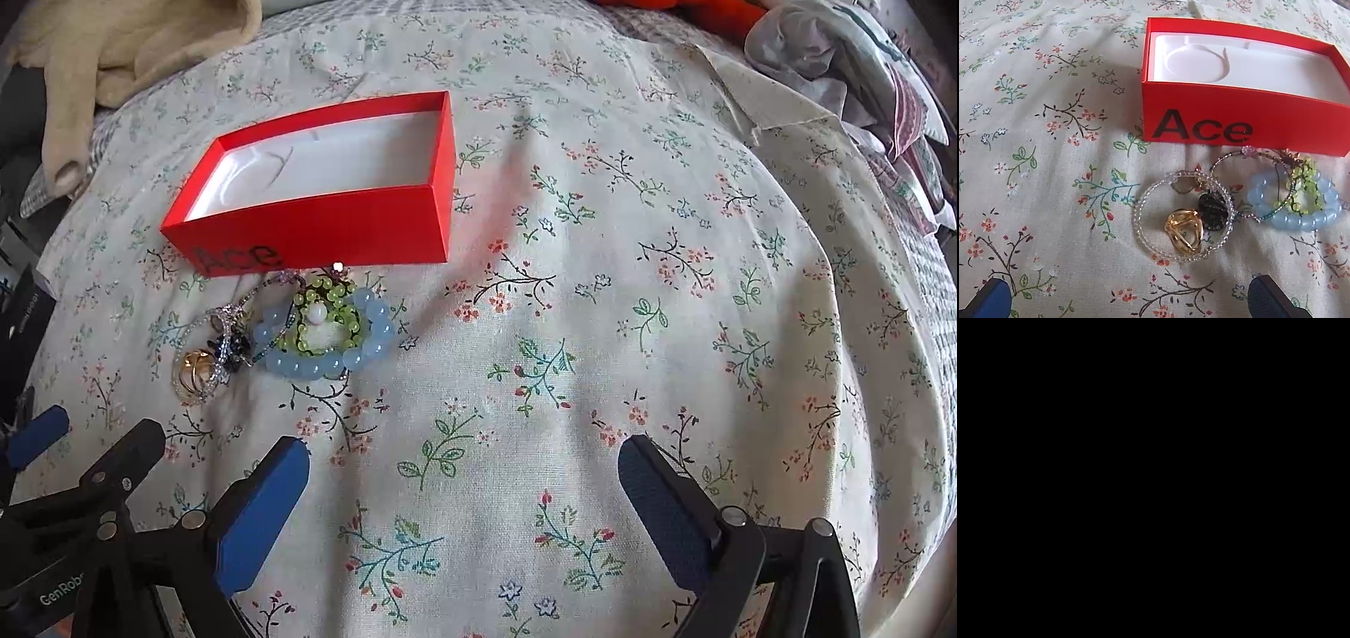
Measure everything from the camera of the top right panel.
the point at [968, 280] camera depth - 0.134 metres
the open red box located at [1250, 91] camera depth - 0.162 metres
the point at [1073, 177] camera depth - 0.188 metres
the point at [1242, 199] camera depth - 0.182 metres
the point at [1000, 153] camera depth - 0.193 metres
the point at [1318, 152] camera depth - 0.204 metres
